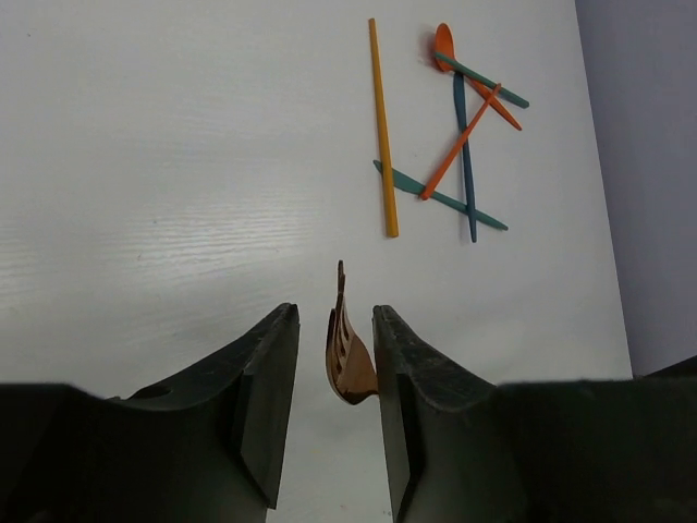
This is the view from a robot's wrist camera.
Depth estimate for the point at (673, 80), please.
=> Somewhere near 61.7 cm.
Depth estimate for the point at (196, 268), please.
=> Somewhere near 24.7 cm.
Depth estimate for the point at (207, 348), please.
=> Somewhere near 24.7 cm.
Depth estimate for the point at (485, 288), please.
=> Somewhere near 42.6 cm.
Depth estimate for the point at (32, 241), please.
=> Somewhere near 19.9 cm.
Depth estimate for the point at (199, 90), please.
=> Somewhere near 25.9 cm.
